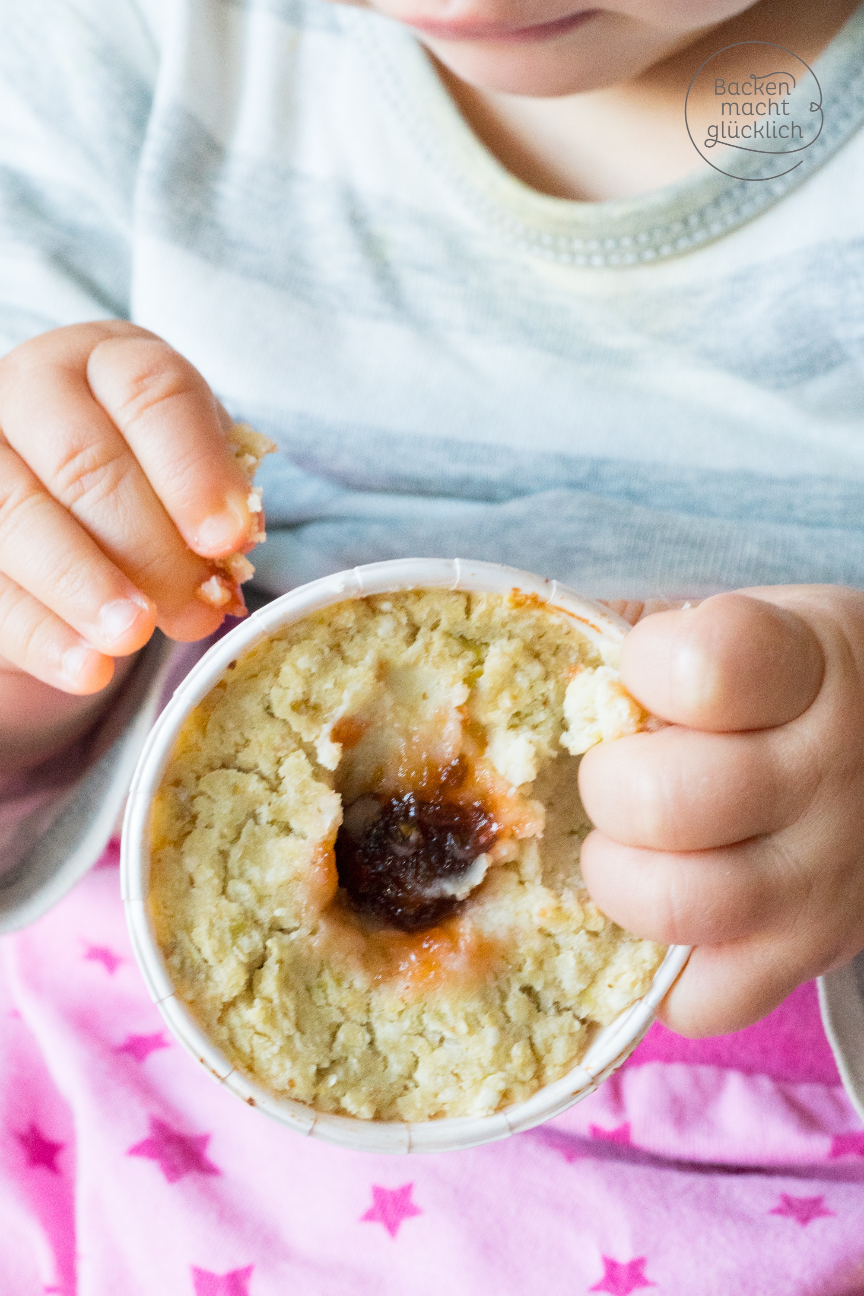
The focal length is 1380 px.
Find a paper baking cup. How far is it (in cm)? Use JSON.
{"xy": [141, 916], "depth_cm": 16.9}
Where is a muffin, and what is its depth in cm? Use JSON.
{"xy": [395, 858], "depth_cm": 18.6}
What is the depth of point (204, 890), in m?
0.17
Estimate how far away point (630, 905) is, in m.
0.18
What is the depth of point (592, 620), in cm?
17.7
